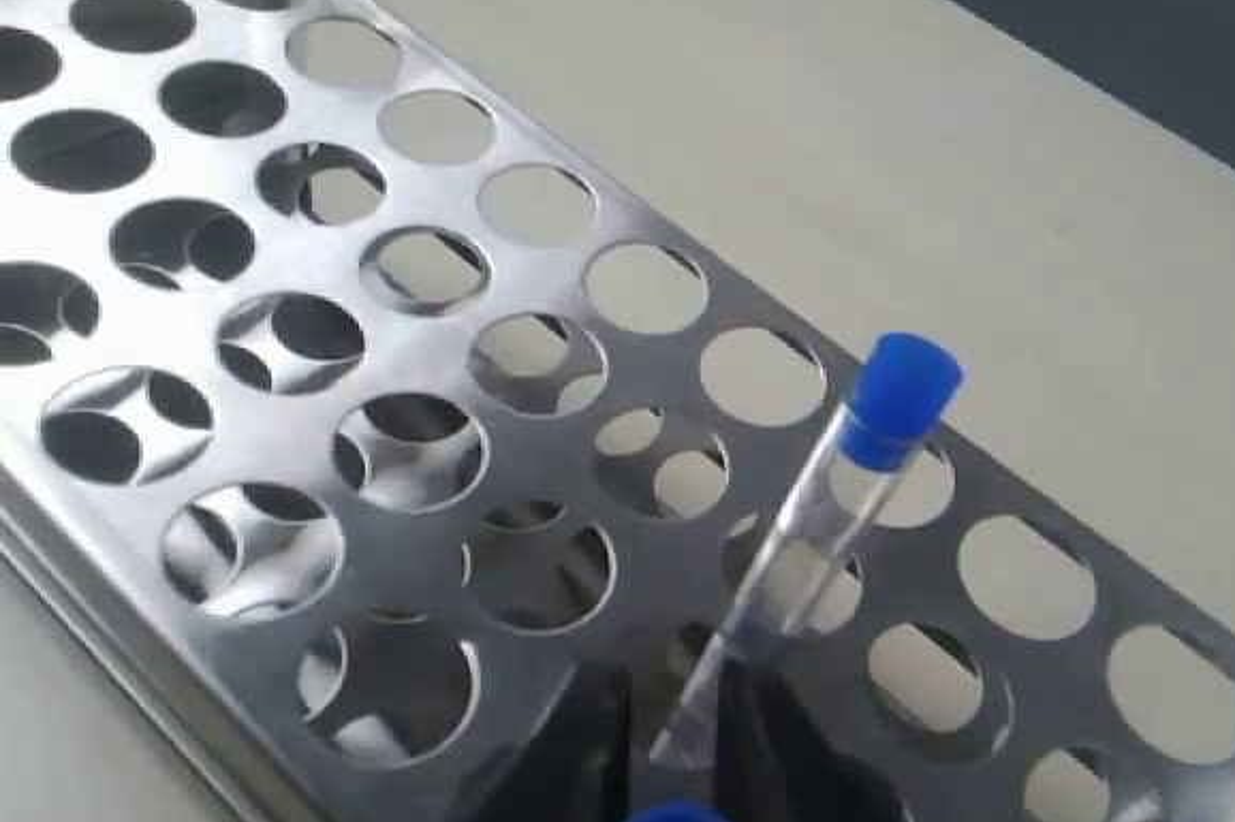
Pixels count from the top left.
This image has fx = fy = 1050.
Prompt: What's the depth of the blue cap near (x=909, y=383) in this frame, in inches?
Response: 5.2 in

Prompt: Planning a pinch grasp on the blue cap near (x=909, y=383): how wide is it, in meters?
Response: 0.011 m

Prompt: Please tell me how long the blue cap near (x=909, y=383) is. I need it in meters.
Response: 0.018 m

